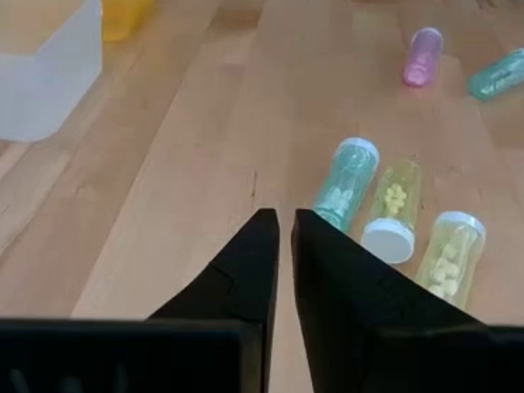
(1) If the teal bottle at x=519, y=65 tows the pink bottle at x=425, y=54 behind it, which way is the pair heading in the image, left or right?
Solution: right
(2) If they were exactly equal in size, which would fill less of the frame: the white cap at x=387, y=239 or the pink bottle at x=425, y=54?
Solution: the pink bottle
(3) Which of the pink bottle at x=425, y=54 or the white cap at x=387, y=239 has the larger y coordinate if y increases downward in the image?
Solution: the white cap
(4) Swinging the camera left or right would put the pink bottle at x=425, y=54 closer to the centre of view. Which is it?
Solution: right
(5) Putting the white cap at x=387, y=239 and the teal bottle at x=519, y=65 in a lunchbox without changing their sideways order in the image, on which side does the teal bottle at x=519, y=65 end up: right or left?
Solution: right
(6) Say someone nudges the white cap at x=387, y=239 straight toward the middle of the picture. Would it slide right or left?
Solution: left
